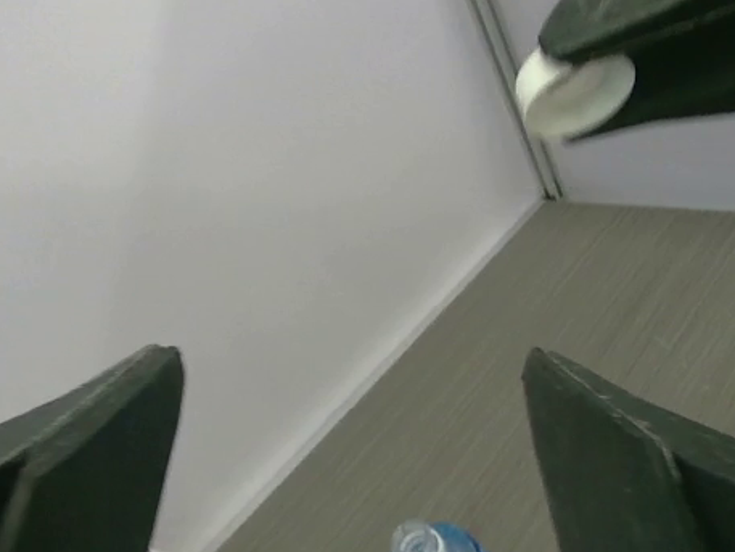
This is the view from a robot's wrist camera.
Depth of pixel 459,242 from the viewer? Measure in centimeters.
96.2 centimeters
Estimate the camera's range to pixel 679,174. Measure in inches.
33.7 inches
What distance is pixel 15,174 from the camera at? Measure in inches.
23.8 inches
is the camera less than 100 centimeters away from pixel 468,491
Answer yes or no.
Yes
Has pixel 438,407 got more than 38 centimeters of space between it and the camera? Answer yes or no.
Yes
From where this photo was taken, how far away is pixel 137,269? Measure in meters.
0.688 meters
